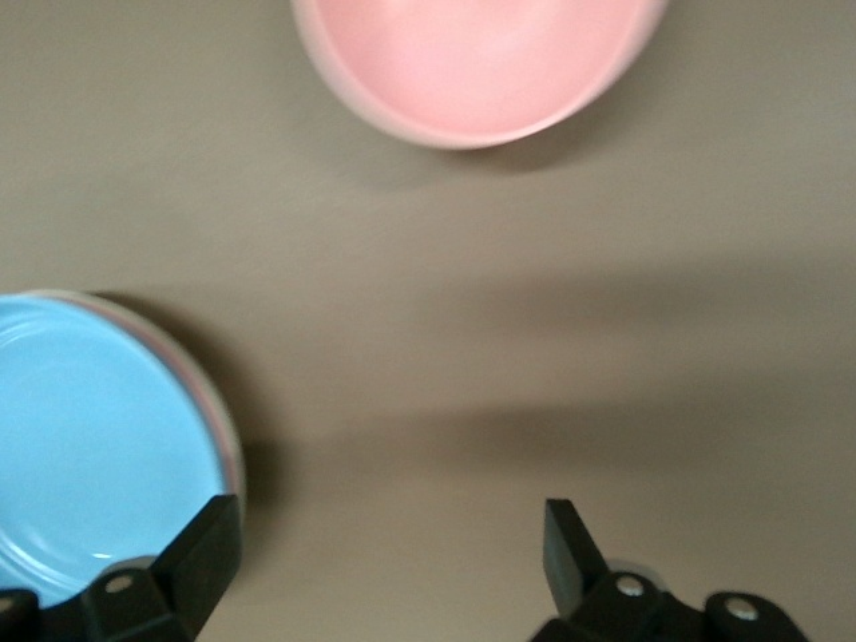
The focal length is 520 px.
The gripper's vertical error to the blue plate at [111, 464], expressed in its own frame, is 3.7 centimetres down.
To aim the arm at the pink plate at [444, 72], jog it 1.8 centimetres to the right and 16.5 centimetres up.
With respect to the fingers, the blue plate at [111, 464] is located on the left.
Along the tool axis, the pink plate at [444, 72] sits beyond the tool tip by 9.2 centimetres.
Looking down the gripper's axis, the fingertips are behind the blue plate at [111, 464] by 13.0 centimetres.
